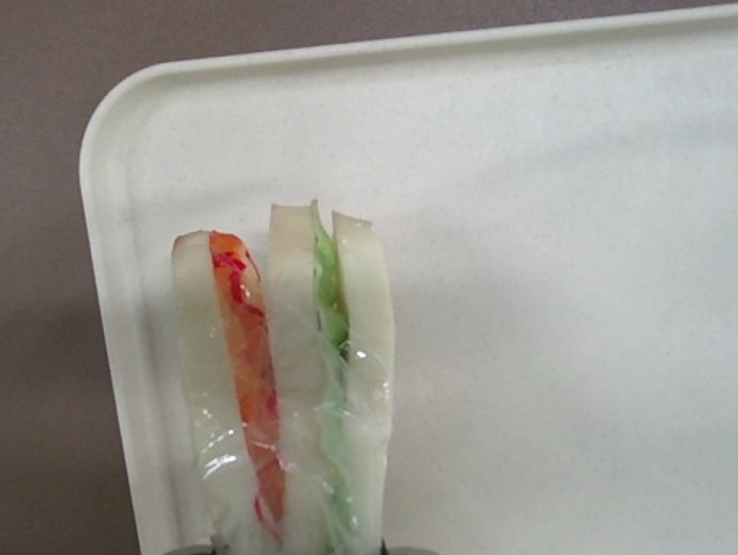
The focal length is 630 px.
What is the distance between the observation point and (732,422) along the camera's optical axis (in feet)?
0.683

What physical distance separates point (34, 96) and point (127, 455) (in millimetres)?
124

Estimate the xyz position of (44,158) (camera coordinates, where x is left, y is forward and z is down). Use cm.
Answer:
(10.9, 21.1, -4.0)

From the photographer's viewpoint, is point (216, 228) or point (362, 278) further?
point (216, 228)

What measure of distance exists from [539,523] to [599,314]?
0.251 feet

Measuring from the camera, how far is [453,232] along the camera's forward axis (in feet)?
0.671

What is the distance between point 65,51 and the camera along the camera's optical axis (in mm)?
206

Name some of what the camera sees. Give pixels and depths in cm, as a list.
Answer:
- sandwich (286, 406): 13.7 cm

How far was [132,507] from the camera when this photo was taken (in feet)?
0.745

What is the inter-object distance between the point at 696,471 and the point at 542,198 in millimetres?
107

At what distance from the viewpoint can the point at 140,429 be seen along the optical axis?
215 millimetres

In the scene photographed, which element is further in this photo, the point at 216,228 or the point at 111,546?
the point at 111,546

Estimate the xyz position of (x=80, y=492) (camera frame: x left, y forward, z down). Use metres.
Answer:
(0.108, 0.228, 0.081)

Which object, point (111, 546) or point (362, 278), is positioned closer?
point (362, 278)

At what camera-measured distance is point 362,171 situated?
8.01 inches

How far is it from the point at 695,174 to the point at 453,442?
115 millimetres

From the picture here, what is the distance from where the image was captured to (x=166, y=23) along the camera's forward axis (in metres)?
0.203

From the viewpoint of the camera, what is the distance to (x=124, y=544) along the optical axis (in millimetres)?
230
